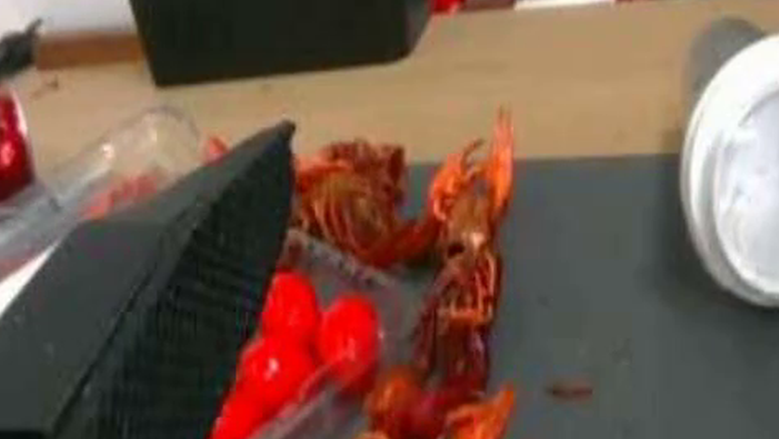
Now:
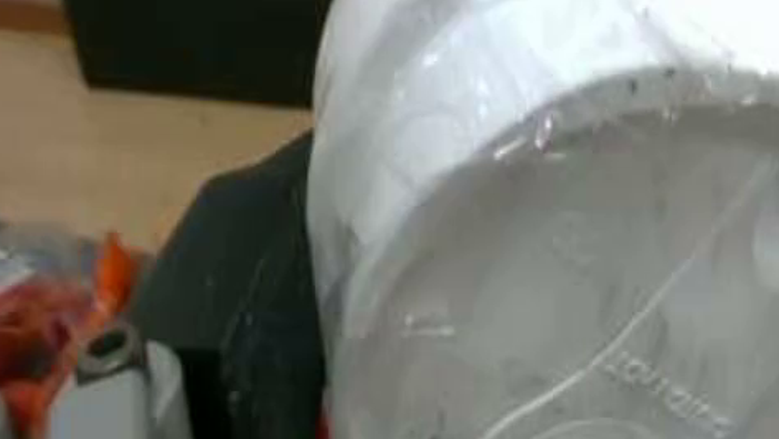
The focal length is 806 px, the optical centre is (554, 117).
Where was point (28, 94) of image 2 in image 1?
[108, 100]
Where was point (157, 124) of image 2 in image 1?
[225, 99]
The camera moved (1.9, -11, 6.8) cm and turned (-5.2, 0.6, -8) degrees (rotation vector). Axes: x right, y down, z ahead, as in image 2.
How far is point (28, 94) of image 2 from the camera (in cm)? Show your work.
Same point in image 1: (108, 100)
Lens distortion: small
With the camera's turn undone = (108, 100) rotated by (5.2, -0.6, 8) degrees = (105, -37)
Disparity in y = -37 - 94 = -131 px
Pixels from centre = -37 - 117 = -154 px
Depth = (focal length · move down - pixels from centre · move ahead) / disparity = (806 · (-11) - (-154) · 6.8) / (-131) = (-8866 - (-1047.2)) / (-131) = -7818.8 / (-131) = 59.7 cm
